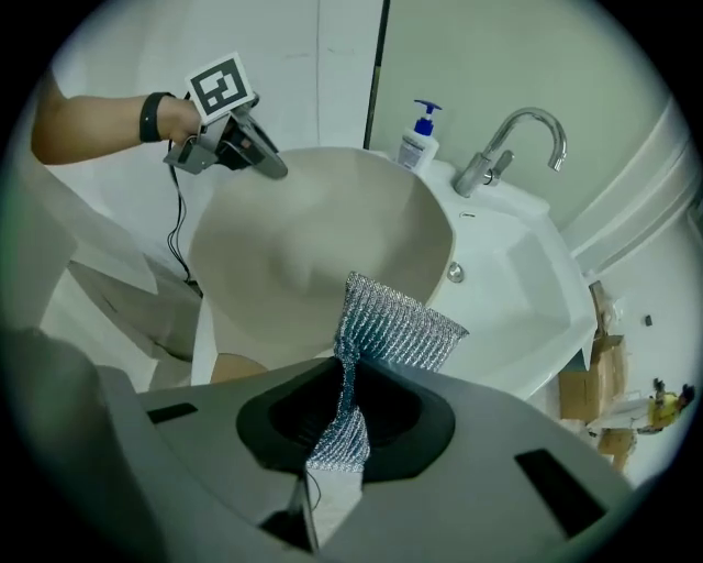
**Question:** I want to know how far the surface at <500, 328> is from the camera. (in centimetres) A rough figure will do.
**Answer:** 33 cm

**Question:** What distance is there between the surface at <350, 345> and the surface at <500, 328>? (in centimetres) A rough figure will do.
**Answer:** 45 cm

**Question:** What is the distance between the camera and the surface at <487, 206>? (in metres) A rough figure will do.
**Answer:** 0.34 m

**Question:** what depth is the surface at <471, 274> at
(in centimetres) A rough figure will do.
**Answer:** 38 cm

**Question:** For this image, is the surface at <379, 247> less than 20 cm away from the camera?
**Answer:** no

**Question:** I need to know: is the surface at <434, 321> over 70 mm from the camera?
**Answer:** yes

